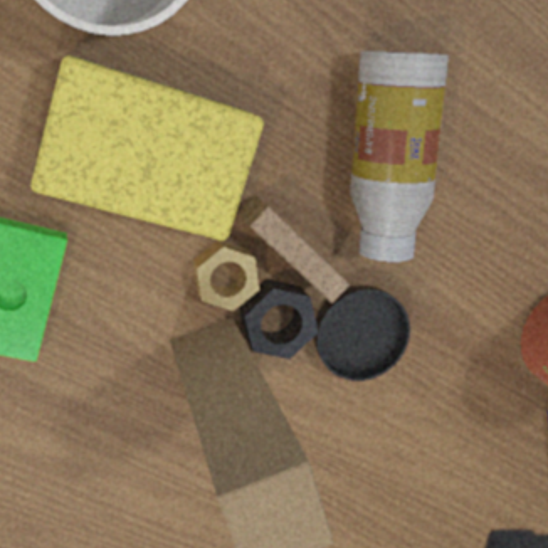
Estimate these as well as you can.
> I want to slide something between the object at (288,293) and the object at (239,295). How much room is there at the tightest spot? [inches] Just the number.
0.2
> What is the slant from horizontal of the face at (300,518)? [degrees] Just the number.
0
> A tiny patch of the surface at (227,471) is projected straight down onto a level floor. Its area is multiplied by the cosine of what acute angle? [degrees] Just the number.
90
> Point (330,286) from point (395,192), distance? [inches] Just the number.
2.4
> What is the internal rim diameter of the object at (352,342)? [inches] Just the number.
2.1
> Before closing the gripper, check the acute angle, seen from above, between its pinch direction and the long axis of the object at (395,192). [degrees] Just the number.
87
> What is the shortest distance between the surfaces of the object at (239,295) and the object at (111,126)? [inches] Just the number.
0.4
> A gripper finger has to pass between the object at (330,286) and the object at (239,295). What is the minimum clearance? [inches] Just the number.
0.5
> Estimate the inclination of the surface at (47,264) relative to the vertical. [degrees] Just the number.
90
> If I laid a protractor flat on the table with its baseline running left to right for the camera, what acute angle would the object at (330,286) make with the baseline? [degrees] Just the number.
45
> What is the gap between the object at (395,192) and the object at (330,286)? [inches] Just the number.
0.6
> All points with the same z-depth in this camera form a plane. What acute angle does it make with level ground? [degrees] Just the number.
23
